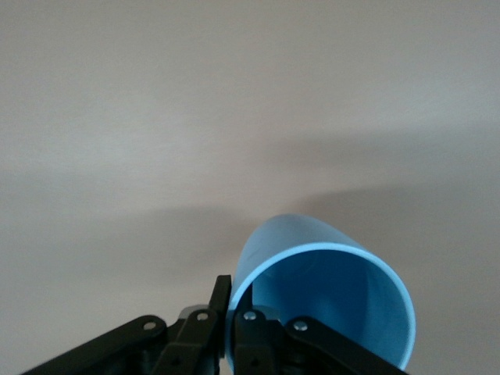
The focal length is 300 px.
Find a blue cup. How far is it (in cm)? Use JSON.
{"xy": [328, 289], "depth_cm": 20.4}
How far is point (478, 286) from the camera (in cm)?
30.7
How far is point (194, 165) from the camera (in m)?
0.289
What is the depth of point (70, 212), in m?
0.297
